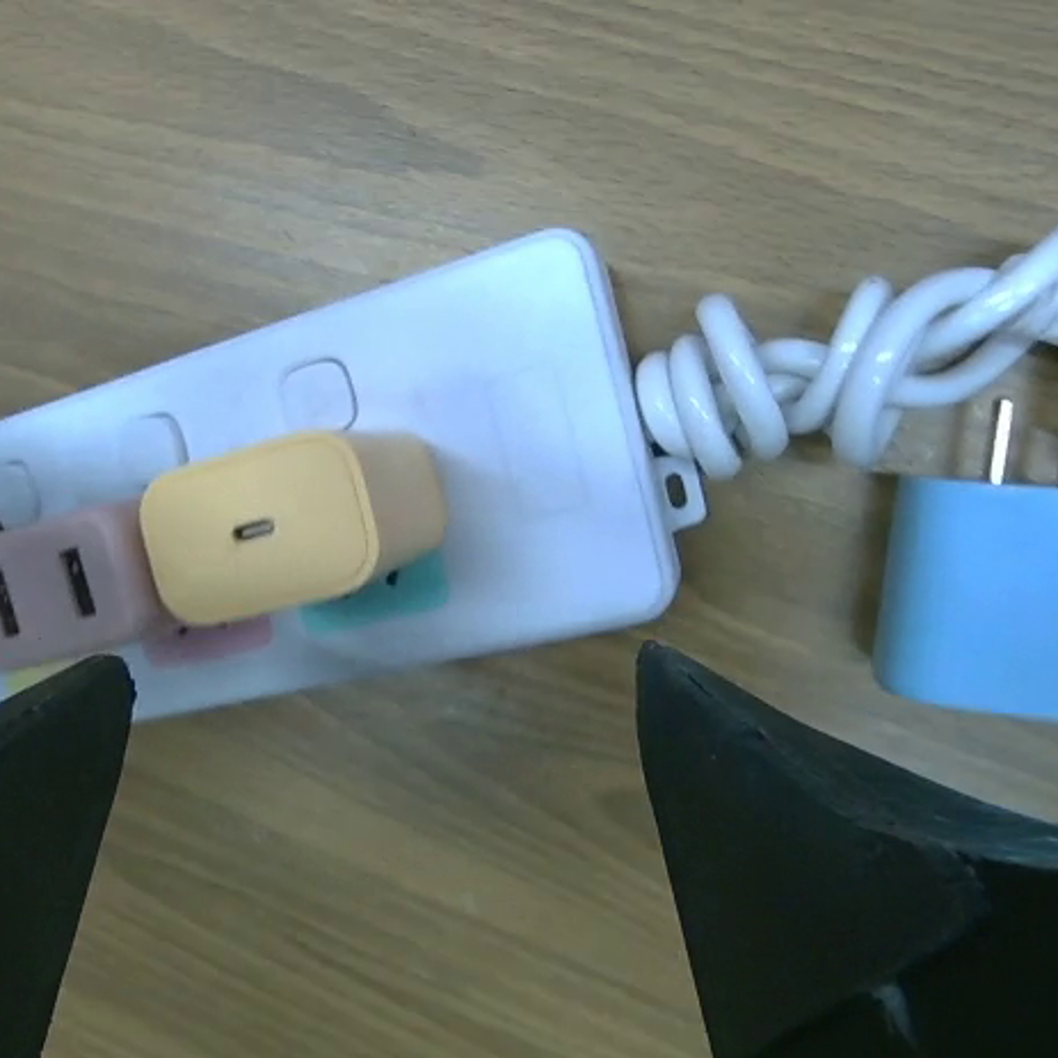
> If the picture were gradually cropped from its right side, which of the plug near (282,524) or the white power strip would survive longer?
the plug
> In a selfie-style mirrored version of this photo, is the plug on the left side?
no
